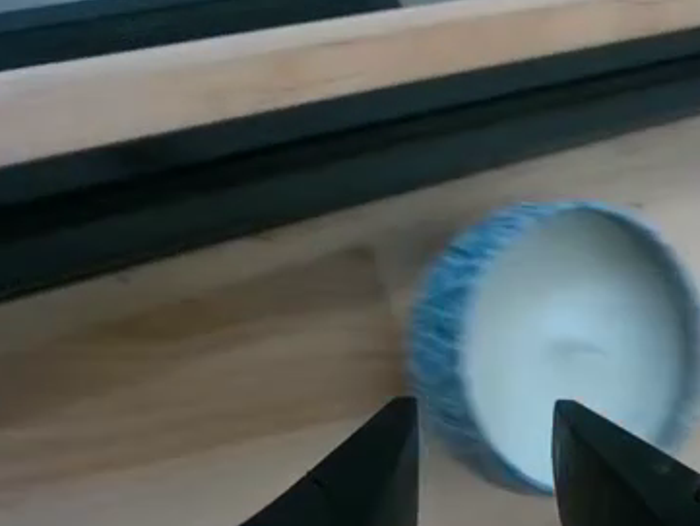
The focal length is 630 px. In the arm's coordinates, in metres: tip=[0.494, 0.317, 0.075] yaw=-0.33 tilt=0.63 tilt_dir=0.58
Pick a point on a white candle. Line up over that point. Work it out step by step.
White candle: pixel (563, 358)
Spot straight below the gripper: (483, 426)
Offset right in the picture ≈ 0.021 m
Offset up in the picture ≈ 0.013 m
Picture right, in the arm's axes = (cos(yaw), sin(yaw)) = (cos(-0.33), sin(-0.33)) = (0.946, -0.324)
Picture up, in the arm's axes = (-sin(yaw), cos(yaw)) = (0.324, 0.946)
Move = offset right × picture right + offset up × picture up = 0.021 × (0.946, -0.324) + 0.013 × (0.324, 0.946) = (0.024, 0.005) m
New position = tip + move = (0.494, 0.317) + (0.024, 0.005) = (0.518, 0.322) m
Length of the move = √(0.024² + 0.005²) = 0.025 m
Already lined up (within 0.02 m)? 0.025 ≥ 0.02, so no
